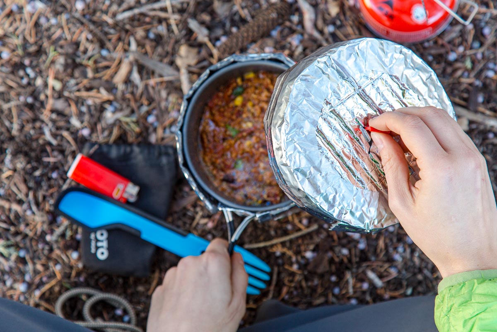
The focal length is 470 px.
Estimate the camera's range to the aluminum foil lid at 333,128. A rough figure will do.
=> 34 cm.
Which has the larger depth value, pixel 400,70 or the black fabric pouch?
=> The black fabric pouch.
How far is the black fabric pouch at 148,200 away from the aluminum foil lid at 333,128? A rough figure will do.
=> 22 cm.
